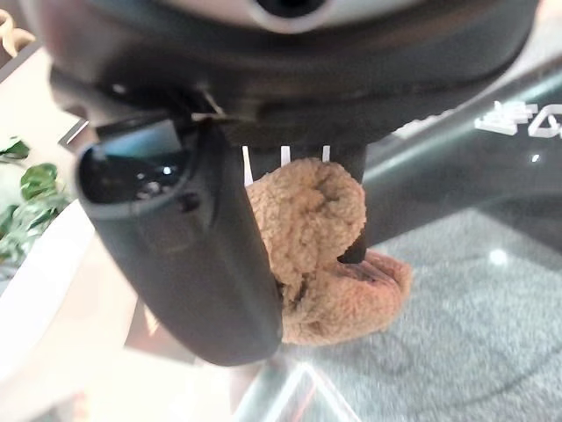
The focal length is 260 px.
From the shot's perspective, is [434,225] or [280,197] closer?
[280,197]

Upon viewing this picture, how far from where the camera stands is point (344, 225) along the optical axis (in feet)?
0.275

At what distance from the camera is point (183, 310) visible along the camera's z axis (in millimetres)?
68

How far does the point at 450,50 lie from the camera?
4.5 centimetres

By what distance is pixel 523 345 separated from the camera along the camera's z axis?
11.8 cm

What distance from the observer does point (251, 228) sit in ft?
0.224

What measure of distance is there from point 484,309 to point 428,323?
0.087 ft

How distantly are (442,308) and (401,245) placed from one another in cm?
4.3

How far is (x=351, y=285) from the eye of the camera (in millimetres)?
90

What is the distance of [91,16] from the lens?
3.9 cm

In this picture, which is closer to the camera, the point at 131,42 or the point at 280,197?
the point at 131,42

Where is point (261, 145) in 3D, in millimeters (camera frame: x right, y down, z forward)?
(-5, -20, 72)

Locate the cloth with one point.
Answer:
(316, 229)

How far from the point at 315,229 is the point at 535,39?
227 millimetres

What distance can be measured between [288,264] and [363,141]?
41 mm

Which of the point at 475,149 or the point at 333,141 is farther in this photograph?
the point at 475,149

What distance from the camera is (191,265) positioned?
61mm

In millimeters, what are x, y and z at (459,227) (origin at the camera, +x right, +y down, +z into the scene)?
(107, 5, 157)
